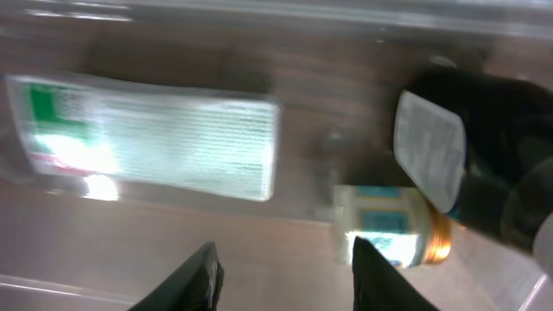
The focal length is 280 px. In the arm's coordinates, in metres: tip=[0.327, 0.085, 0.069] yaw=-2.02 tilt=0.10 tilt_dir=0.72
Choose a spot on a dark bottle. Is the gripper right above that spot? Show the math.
Dark bottle: pixel (473, 132)
Spot straight below the gripper: (286, 162)
Offset right in the picture ≈ 0.058 m
Offset up in the picture ≈ 0.043 m
Picture right, in the arm's axes = (cos(yaw), sin(yaw)) = (cos(-2.02), sin(-2.02)) = (-0.434, -0.901)
Picture up, in the arm's axes = (-sin(yaw), cos(yaw)) = (0.901, -0.434)
Move = offset right · picture right + offset up · picture up = 0.058 · (-0.434, -0.901) + 0.043 · (0.901, -0.434) = (0.014, -0.071) m
New position = tip + move = (0.327, 0.085) + (0.014, -0.071) = (0.341, 0.014) m
Length of the move = √(0.014² + (-0.071)²) = 0.072 m
Lined up (within 0.02 m)? 0.072 ≥ 0.02, so no
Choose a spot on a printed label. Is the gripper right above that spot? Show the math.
Printed label: pixel (429, 132)
Spot straight below the gripper: (286, 162)
Offset right in the picture ≈ 0.054 m
Offset up in the picture ≈ 0.037 m
Picture right, in the arm's axes = (cos(yaw), sin(yaw)) = (cos(-2.02), sin(-2.02)) = (-0.434, -0.901)
Picture up, in the arm's axes = (-sin(yaw), cos(yaw)) = (0.901, -0.434)
Move = offset right · picture right + offset up · picture up = 0.054 · (-0.434, -0.901) + 0.037 · (0.901, -0.434) = (0.010, -0.065) m
New position = tip + move = (0.327, 0.085) + (0.010, -0.065) = (0.337, 0.020) m
Length of the move = √(0.010² + (-0.065)²) = 0.066 m
Lined up (within 0.02 m)? 0.066 ≥ 0.02, so no
